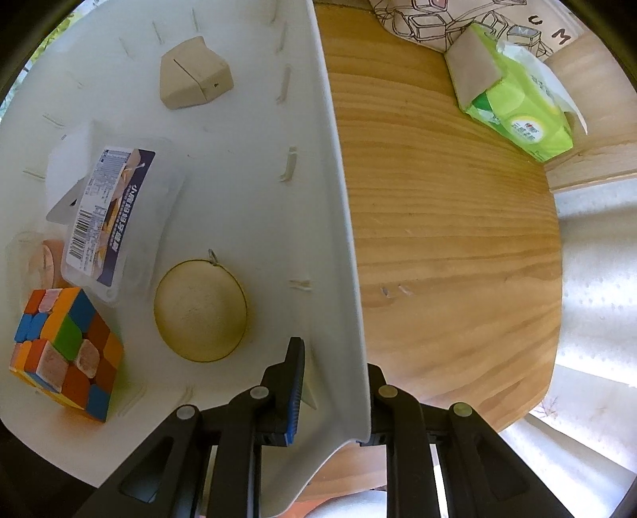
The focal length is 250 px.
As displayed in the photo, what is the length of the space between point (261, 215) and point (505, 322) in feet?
0.749

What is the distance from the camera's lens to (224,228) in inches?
5.70

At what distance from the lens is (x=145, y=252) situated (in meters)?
0.136

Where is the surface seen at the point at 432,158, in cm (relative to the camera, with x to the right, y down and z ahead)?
(8.9, -9.8, 16.6)

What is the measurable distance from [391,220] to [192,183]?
14.2 centimetres

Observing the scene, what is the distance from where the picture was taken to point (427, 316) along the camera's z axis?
0.166 metres

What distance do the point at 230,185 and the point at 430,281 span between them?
155mm

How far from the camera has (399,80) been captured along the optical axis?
16.1 centimetres

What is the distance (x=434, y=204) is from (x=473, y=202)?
0.045 metres

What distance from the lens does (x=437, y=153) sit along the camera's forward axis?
167 millimetres

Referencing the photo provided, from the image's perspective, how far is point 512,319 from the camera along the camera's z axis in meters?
0.184

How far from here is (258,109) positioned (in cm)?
15.0

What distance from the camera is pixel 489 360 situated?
0.181 meters

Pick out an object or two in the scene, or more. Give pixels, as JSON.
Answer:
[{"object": "white basket", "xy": [339, 223]}, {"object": "colour cube", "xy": [66, 351]}, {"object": "green tissue pack", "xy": [514, 100]}, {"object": "labelled clear box", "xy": [108, 215]}, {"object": "round wooden disc", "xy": [201, 311]}, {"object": "beige block", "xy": [195, 74]}]

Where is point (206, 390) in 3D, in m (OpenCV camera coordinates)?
(-0.079, 0.075, 0.142)
